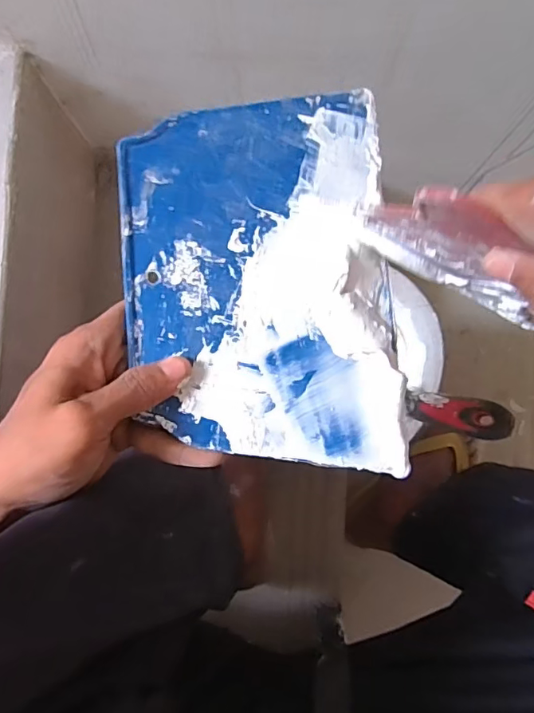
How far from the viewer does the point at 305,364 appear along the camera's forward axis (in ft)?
0.94

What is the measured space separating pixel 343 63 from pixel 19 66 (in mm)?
238

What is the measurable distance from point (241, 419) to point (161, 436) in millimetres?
42

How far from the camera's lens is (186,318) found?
277mm

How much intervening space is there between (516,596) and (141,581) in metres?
0.31

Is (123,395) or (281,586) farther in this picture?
(281,586)

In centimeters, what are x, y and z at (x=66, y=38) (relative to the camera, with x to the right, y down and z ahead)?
(-14.2, -22.5, 37.5)

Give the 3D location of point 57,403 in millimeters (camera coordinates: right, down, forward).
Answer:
(-94, 21, 239)

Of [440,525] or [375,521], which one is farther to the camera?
[375,521]

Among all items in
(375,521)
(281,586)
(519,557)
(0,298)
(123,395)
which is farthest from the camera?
(375,521)

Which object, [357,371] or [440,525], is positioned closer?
[357,371]

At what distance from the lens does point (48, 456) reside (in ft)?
0.76

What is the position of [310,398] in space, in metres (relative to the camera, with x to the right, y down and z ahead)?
(0.023, 0.022, 0.285)

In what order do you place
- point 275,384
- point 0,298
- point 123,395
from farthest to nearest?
point 0,298
point 275,384
point 123,395

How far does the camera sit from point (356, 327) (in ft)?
0.94

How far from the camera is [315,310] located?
29.2 centimetres

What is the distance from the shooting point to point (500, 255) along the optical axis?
0.708 feet

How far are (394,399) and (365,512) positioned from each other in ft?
1.38

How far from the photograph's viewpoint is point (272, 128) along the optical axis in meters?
0.30

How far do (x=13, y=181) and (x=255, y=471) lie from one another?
1.032 feet

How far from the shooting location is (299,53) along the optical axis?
1.246 ft

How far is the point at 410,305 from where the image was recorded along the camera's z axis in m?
0.51

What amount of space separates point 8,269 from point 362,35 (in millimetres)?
296
